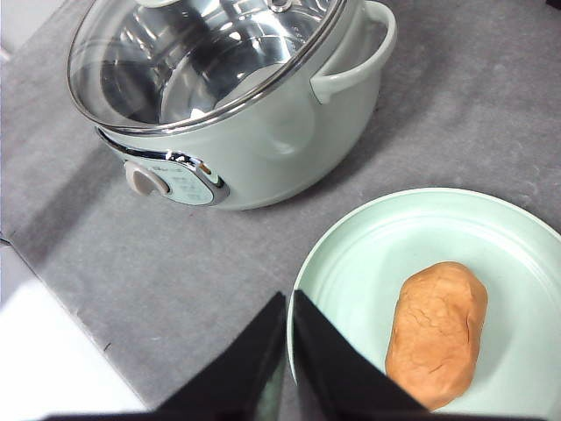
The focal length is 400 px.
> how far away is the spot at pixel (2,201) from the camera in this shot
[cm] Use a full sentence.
The spot at pixel (2,201) has a depth from the camera of 50.8 centimeters.
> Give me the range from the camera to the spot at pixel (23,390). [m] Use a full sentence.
The range from the camera to the spot at pixel (23,390) is 0.372 meters.
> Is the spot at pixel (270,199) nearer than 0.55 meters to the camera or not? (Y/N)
Y.
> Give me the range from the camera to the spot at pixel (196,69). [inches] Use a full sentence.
Seen from the camera, the spot at pixel (196,69) lies at a depth of 16.7 inches.
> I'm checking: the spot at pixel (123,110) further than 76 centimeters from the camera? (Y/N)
N.
